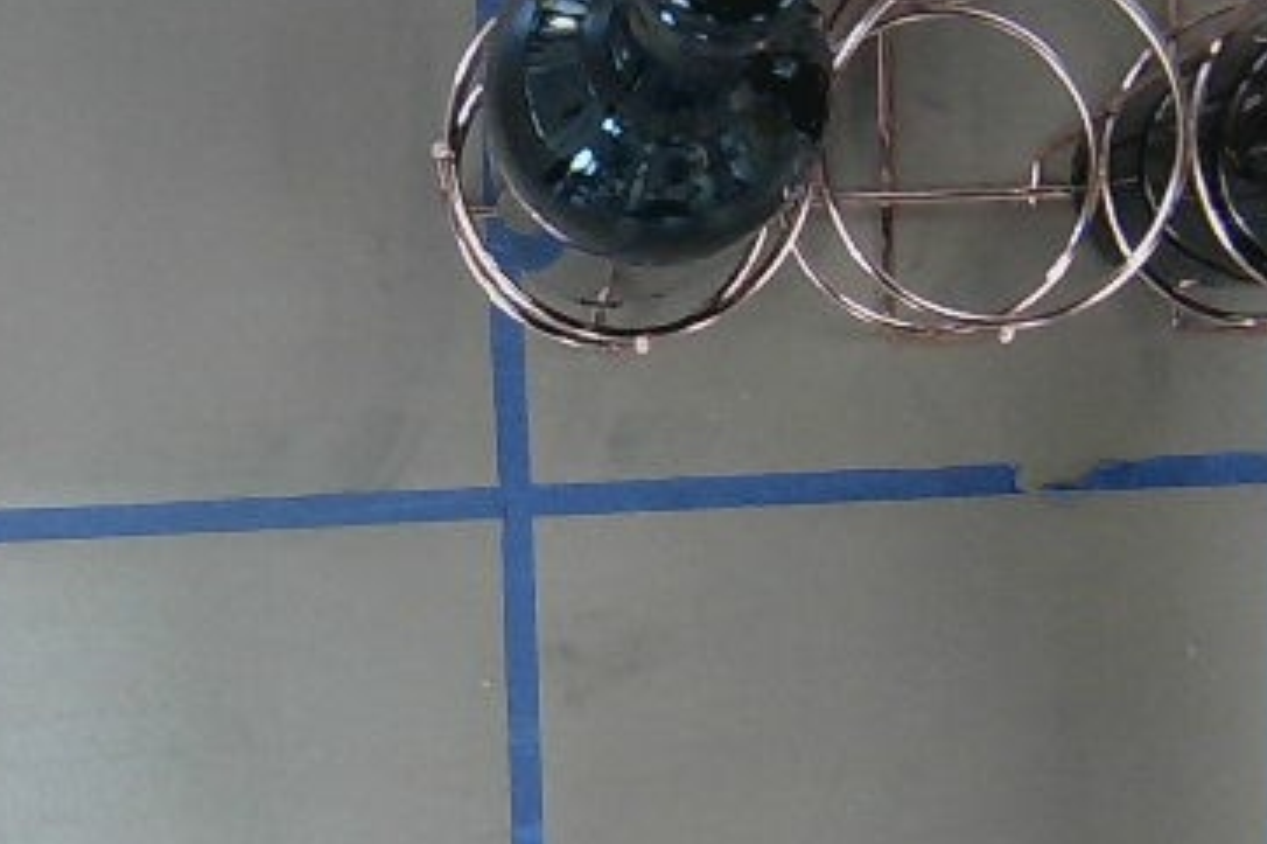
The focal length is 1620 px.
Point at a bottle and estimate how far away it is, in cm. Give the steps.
Location: (600, 64)
Opposite edges: (491, 52), (827, 52)
Size in the image = 827 − 491 = 336 px
Real size ≈ 6.7 cm
Distance from the camera = focal length × real size ÷ size in the image = 1620 × 6.7 ÷ 336 = 32.3 cm
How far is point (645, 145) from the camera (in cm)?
31.0
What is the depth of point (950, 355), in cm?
49.2
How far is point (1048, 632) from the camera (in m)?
0.501
